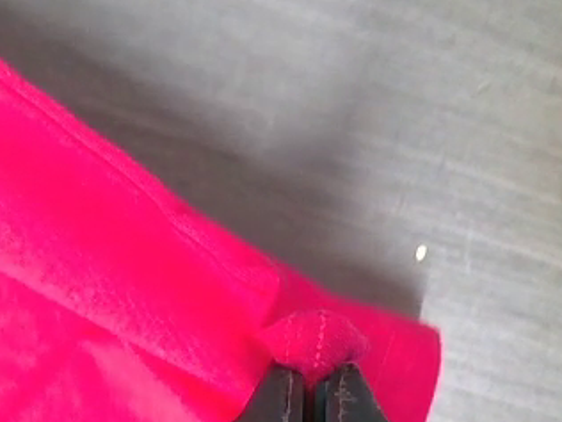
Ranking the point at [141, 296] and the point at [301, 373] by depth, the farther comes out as the point at [141, 296].
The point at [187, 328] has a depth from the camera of 0.166 m.
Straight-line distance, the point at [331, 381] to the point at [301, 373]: 0.010 m.
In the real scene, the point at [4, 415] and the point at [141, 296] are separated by 0.098 m, point to point.
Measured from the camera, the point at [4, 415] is 0.232 m away.
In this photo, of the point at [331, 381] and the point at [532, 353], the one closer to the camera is the point at [331, 381].
